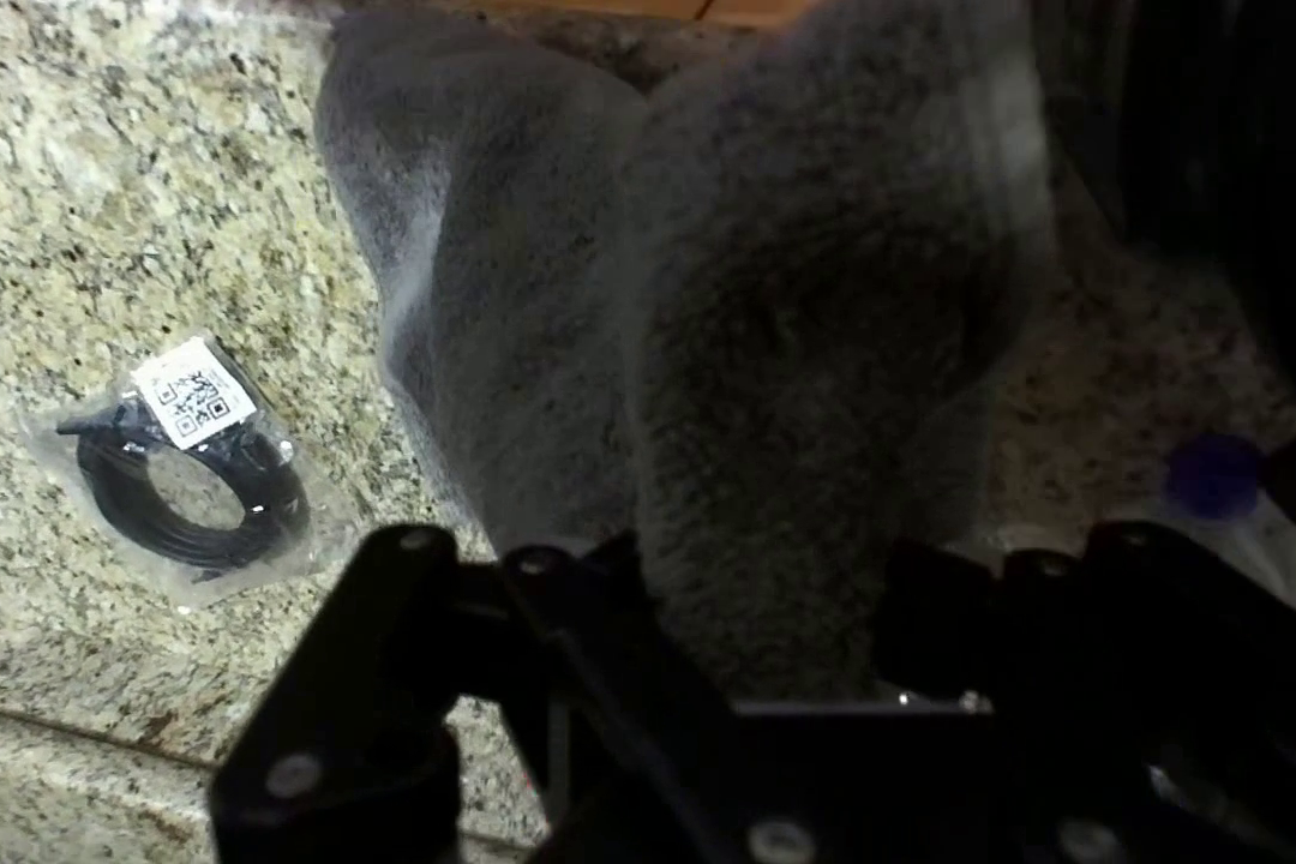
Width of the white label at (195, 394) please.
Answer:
4.6 centimeters
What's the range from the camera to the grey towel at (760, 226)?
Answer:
11.3 centimeters
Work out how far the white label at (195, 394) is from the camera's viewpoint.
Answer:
48.5 centimeters
